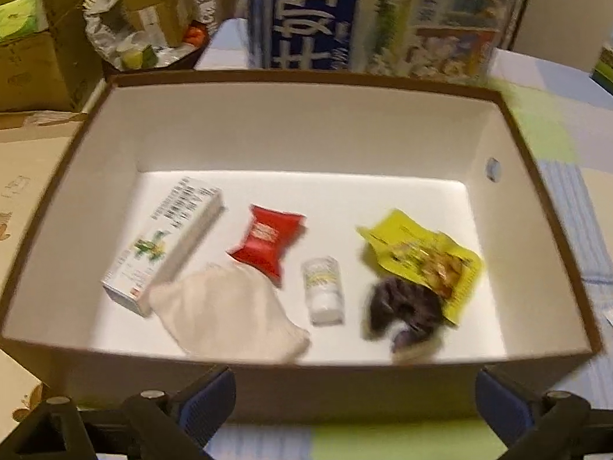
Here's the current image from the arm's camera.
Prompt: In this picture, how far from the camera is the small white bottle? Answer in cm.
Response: Roughly 32.0 cm.

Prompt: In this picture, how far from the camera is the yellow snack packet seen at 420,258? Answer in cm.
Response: Roughly 35.2 cm.

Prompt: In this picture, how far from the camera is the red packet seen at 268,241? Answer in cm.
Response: Roughly 33.7 cm.

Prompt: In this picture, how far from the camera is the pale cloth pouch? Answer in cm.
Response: Roughly 27.6 cm.

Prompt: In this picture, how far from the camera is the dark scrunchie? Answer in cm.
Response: Roughly 30.9 cm.

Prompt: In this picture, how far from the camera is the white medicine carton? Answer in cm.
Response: Roughly 31.8 cm.

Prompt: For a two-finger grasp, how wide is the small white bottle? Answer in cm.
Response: I'd put it at 2.8 cm.

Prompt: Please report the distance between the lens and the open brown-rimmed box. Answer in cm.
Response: It's roughly 37.1 cm from the lens.

